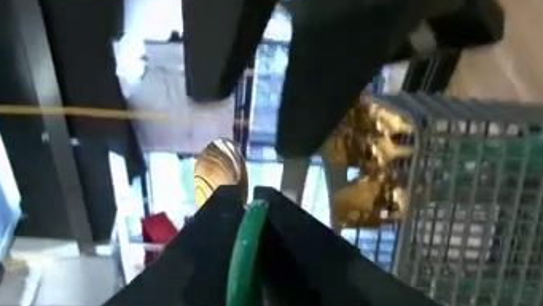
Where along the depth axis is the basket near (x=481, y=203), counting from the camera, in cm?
38.3 cm
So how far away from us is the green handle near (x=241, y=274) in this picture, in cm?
7.1 cm
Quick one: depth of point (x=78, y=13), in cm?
313.2 cm
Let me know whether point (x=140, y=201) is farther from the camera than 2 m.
yes
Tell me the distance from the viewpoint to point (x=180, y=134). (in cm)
361.9 cm
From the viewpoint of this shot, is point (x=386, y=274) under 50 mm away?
no
